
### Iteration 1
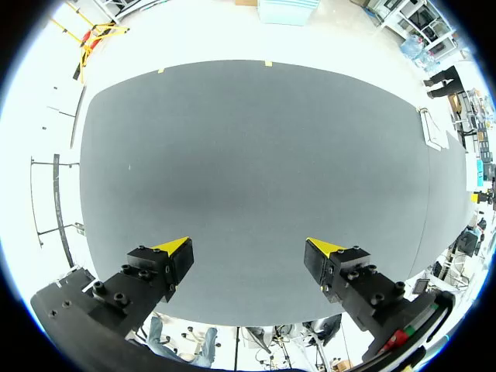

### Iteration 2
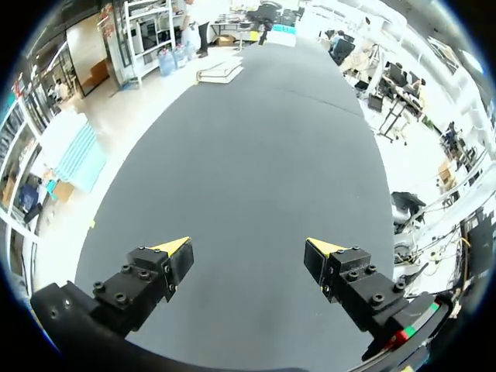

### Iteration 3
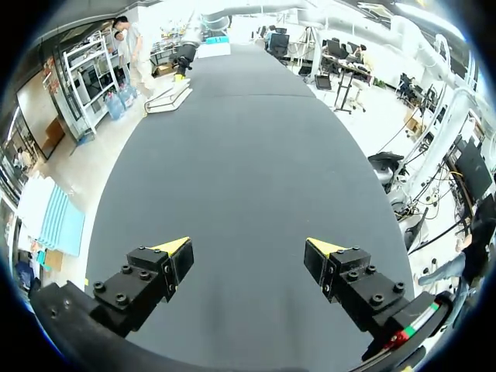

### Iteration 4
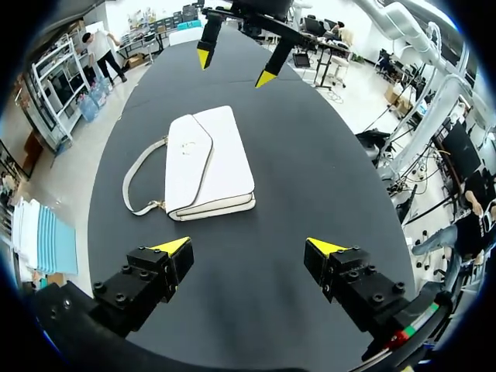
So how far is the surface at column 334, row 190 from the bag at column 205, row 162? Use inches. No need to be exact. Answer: 9
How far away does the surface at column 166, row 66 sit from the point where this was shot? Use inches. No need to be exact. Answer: 24
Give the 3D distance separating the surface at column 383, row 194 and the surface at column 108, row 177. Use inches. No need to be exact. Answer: 26
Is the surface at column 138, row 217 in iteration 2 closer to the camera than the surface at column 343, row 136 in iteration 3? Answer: Yes.
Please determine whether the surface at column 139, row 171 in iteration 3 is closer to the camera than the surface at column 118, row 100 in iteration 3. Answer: Yes.
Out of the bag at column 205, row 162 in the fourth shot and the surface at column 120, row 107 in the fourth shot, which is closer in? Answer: bag at column 205, row 162 in the fourth shot
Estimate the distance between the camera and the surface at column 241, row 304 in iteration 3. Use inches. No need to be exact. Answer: 7
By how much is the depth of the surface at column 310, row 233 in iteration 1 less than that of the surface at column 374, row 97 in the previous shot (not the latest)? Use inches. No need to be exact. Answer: 93
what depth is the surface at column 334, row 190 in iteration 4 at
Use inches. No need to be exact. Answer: 11
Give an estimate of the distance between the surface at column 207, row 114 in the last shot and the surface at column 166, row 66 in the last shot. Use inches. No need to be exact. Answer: 26
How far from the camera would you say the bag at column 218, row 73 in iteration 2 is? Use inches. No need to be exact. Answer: 20
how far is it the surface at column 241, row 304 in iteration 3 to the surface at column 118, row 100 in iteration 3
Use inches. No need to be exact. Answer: 140
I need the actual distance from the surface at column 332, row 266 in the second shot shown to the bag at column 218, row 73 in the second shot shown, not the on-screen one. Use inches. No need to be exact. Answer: 26
